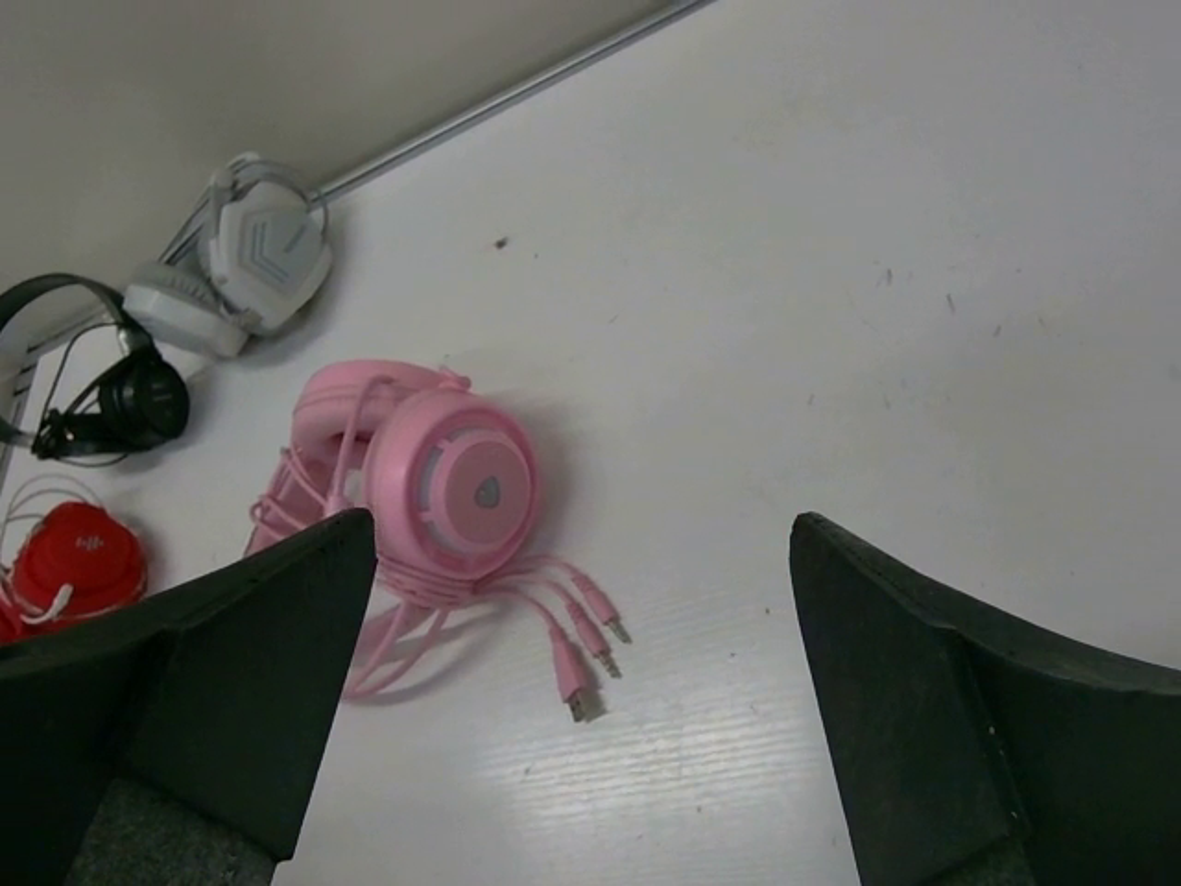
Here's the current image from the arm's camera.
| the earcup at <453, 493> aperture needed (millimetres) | 96 |
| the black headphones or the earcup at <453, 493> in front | earcup |
